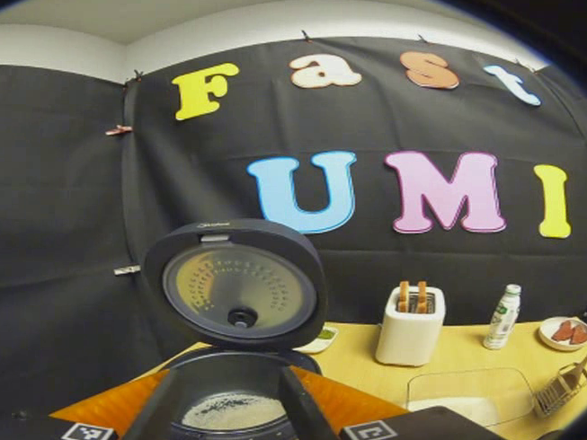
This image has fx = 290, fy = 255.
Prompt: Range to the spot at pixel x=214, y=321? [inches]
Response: Around 15.8in.

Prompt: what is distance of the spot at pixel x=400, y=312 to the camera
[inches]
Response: Around 22.5in.

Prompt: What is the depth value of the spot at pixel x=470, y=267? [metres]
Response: Around 0.754m.

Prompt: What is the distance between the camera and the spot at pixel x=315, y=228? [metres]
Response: Around 0.899m.

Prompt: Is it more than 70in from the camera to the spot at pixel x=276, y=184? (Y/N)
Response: N.

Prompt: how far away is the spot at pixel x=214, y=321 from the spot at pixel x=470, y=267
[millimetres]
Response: Around 761mm.

